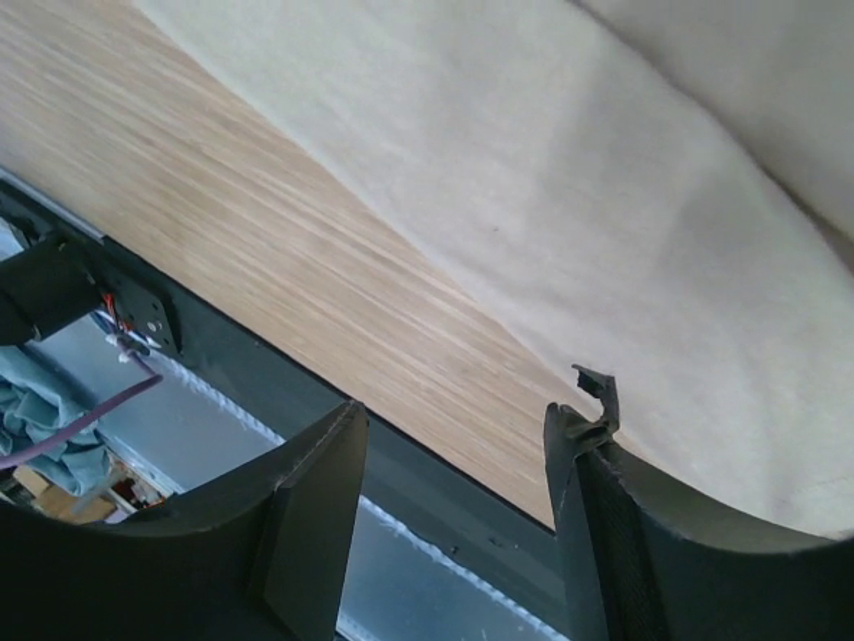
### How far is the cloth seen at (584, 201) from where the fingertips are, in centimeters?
8.9

